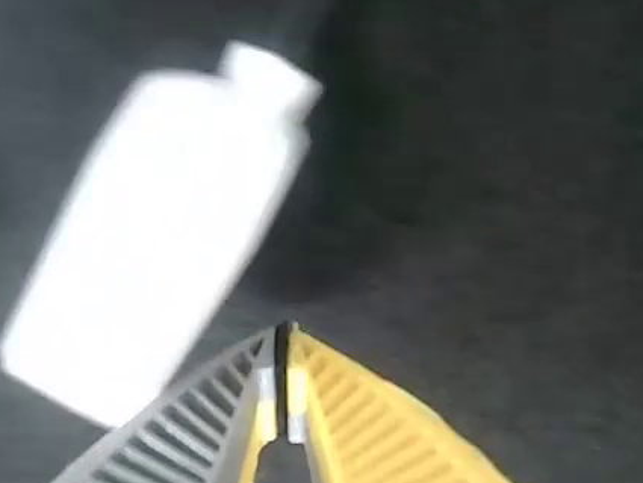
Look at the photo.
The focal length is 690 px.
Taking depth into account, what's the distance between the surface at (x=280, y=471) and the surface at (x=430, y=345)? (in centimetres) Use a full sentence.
A straight line from the surface at (x=280, y=471) to the surface at (x=430, y=345) would be 4.5 cm long.
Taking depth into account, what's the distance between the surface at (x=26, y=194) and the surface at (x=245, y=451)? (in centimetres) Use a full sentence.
A straight line from the surface at (x=26, y=194) to the surface at (x=245, y=451) would be 5.9 cm long.
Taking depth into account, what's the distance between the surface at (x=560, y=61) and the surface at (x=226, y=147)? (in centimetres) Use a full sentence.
A straight line from the surface at (x=560, y=61) to the surface at (x=226, y=147) would be 5.7 cm long.
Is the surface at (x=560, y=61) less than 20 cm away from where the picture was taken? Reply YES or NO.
YES.
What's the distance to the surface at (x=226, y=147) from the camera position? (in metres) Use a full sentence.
The camera is separated from the surface at (x=226, y=147) by 0.099 m.
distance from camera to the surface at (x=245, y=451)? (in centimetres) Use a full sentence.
The depth of the surface at (x=245, y=451) is 10.5 cm.
